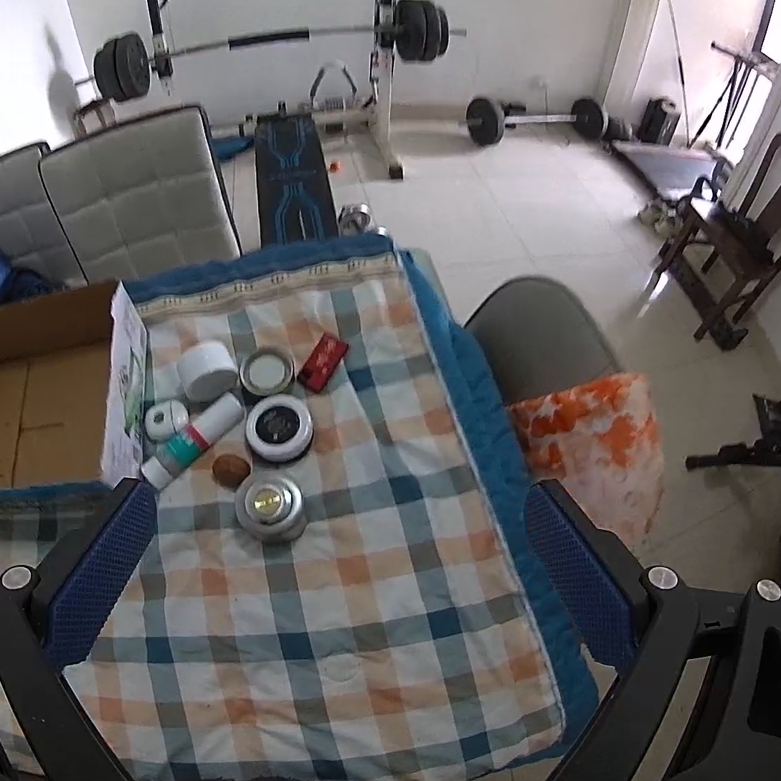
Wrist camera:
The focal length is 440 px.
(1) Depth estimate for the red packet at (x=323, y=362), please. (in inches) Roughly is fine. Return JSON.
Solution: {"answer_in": 20}
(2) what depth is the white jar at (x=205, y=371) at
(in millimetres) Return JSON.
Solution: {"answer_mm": 462}
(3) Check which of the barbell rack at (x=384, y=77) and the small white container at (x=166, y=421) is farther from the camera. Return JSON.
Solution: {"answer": "barbell rack"}
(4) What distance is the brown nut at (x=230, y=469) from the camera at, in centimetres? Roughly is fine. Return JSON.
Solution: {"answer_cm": 43}
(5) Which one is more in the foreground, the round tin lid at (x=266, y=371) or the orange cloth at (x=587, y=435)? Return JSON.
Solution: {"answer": "orange cloth"}
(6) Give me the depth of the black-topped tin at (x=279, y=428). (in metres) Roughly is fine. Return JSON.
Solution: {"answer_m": 0.45}
